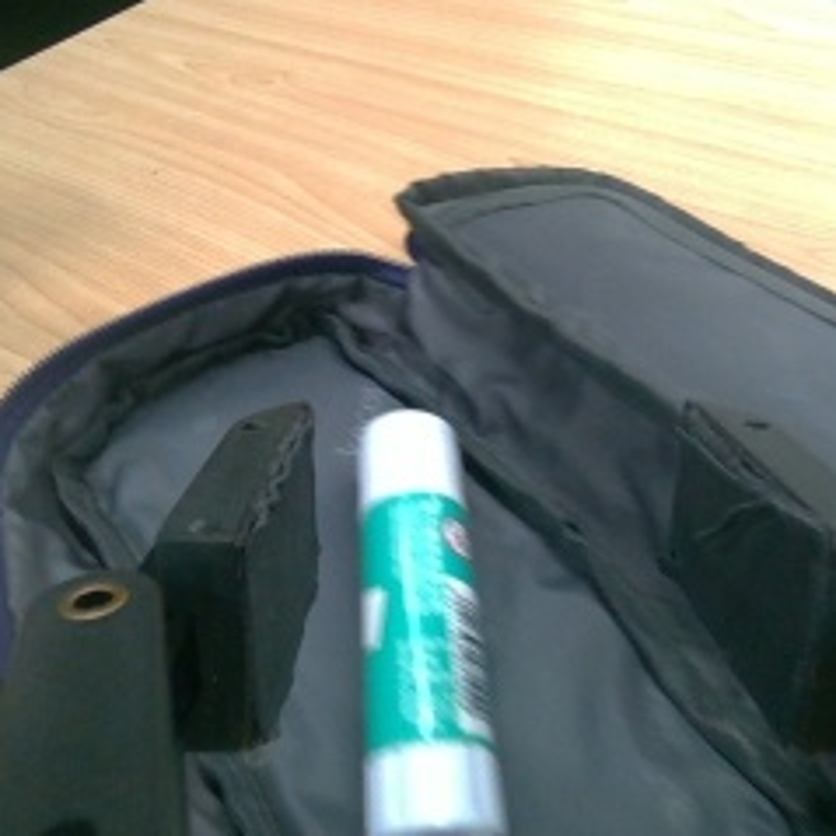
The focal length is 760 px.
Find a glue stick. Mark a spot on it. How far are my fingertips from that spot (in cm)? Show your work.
Where the fingertips would meet: at (492, 459), depth ≈ 11.2 cm
Glue stick: at (431, 739), depth ≈ 14.0 cm
Forward = object depth - fingertip depth = 14.0 - 11.2 = 2.8 cm
Right of the fingertips ≈ -0.9 cm
Down from the fingertips ≈ 5.3 cm
Straight-line distance = sqrt(forward^2 + right^2 + down^2) = sqrt(2.8^2 + (-0.9)^2 + 5.3^2) = 6.1 cm
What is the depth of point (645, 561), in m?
0.18
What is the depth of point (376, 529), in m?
0.17
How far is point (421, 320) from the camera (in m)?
0.23
